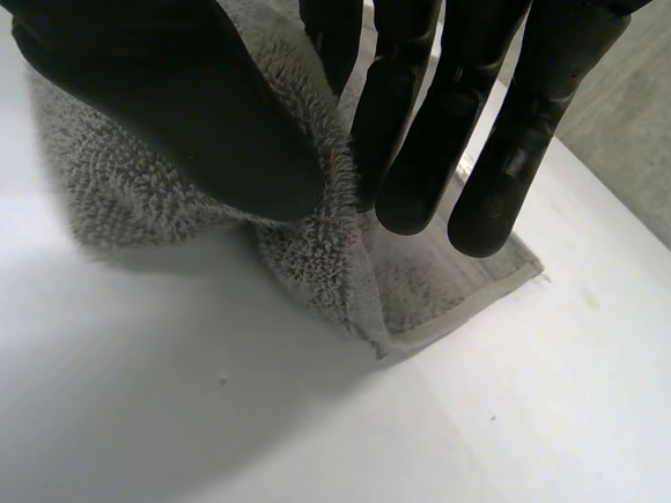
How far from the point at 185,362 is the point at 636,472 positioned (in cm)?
21.8

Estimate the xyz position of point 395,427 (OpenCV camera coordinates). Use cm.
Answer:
(2.1, 6.2, 16.1)

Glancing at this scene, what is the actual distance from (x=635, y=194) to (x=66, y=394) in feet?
2.170

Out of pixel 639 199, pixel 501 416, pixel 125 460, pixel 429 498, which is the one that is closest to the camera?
pixel 125 460

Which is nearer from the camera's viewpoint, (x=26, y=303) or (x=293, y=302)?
(x=26, y=303)

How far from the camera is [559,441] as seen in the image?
20.1 centimetres

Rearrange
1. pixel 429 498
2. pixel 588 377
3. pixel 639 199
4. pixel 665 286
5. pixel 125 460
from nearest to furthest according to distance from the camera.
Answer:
1. pixel 125 460
2. pixel 429 498
3. pixel 588 377
4. pixel 665 286
5. pixel 639 199

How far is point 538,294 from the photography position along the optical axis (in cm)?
27.9

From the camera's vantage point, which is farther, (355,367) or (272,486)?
(355,367)

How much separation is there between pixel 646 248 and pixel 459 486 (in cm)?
46.9

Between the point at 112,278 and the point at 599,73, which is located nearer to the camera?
the point at 112,278

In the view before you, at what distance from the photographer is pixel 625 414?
244mm

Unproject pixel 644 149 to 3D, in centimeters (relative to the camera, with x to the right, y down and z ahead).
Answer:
(39.3, -12.9, 56.8)

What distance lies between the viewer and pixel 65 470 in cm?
11.0

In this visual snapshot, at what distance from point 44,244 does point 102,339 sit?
37mm

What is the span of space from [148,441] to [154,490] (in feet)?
0.041

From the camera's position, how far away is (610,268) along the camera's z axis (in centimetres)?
38.5

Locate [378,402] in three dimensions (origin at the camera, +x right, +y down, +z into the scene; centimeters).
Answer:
(1.6, 5.4, 16.4)

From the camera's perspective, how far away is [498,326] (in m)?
0.233

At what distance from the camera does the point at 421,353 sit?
7.56 inches

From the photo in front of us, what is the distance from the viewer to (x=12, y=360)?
119 mm

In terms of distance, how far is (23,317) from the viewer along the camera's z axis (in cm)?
12.6

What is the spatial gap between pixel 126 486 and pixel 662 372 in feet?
1.084
